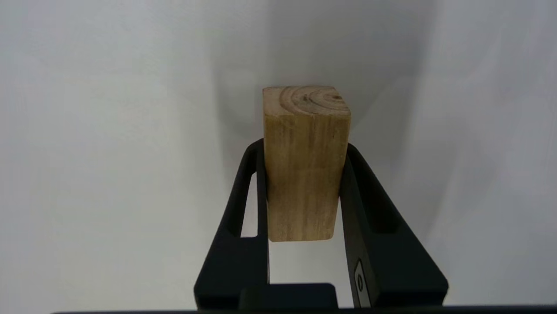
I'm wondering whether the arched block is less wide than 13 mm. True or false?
false

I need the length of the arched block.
64 mm

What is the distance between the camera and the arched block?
100 mm

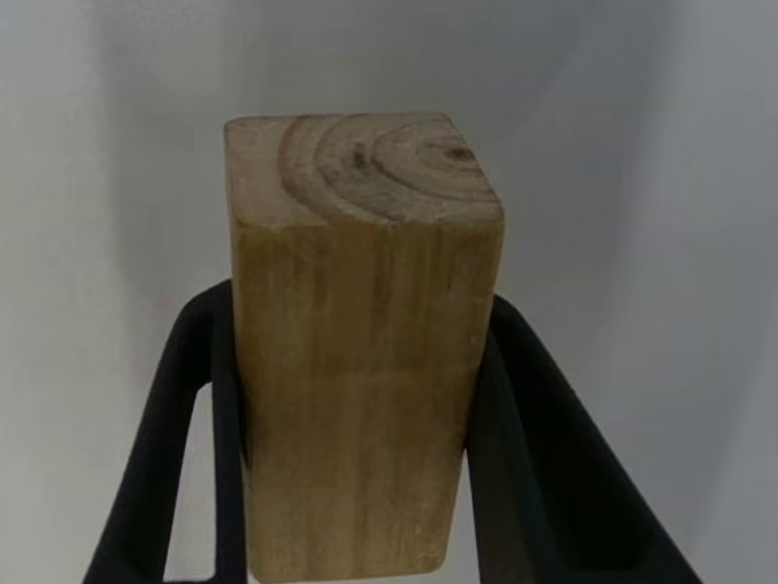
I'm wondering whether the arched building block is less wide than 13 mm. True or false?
false

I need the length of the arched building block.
63 mm

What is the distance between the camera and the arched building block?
98 mm

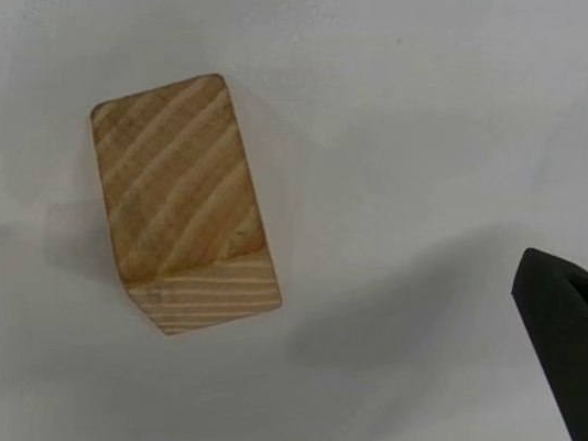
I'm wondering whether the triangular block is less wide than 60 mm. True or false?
true

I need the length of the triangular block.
45 mm

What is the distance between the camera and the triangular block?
117 mm

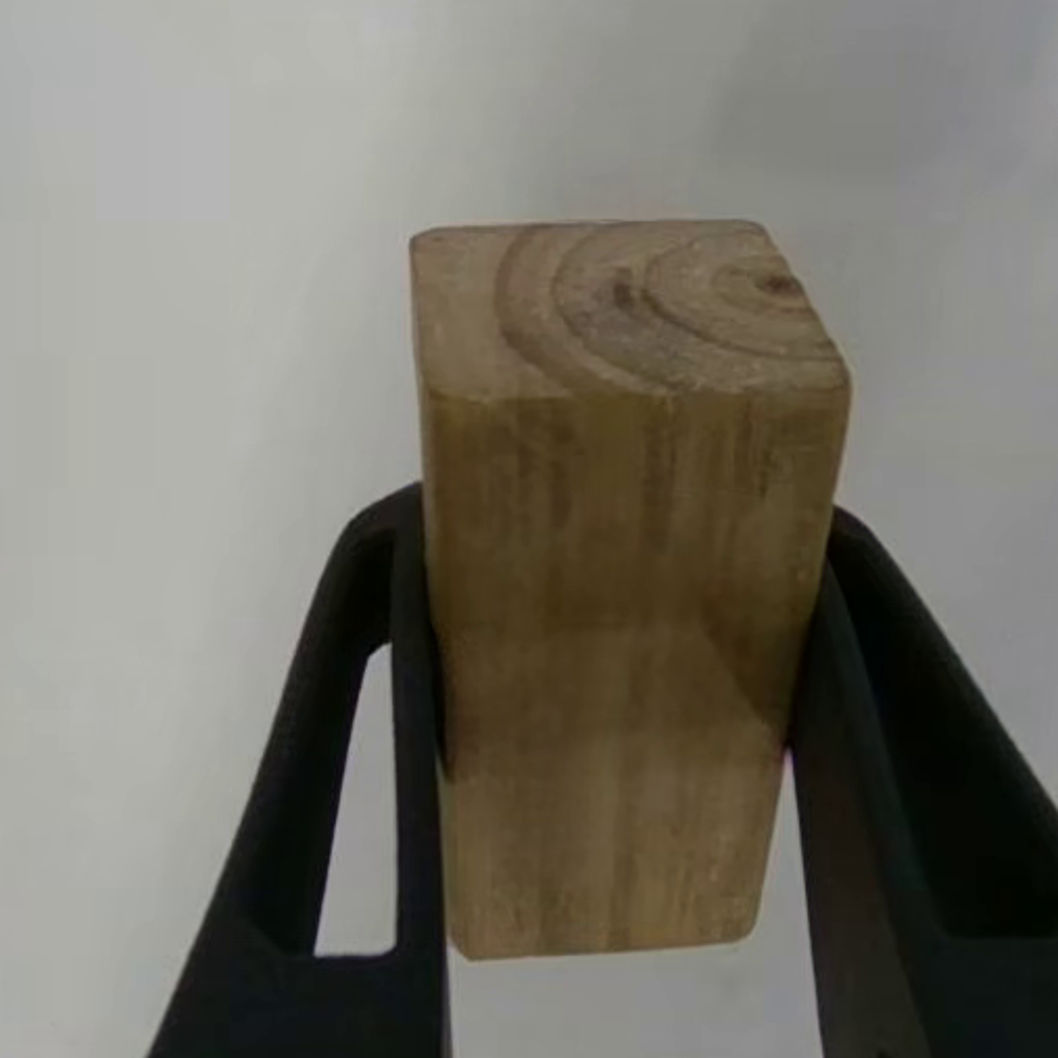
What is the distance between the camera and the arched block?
98 mm

